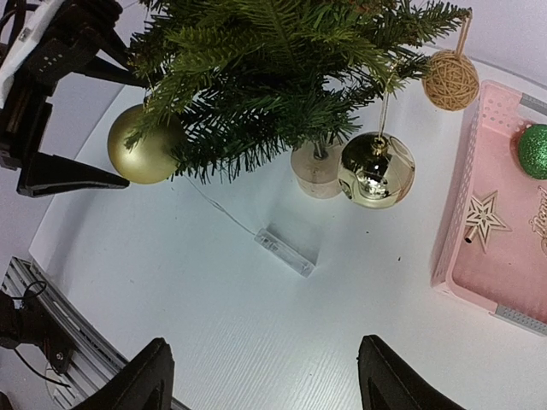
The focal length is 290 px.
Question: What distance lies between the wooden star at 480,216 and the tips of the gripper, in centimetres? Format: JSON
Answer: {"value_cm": 35.6}

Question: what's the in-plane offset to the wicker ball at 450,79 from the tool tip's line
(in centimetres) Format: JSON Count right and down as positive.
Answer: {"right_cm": 15.4, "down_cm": -9.5}

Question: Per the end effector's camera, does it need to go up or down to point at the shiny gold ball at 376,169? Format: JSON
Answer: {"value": "up"}

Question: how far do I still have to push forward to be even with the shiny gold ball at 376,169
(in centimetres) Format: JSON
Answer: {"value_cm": 11.8}

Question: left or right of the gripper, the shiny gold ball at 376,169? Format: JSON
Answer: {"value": "right"}

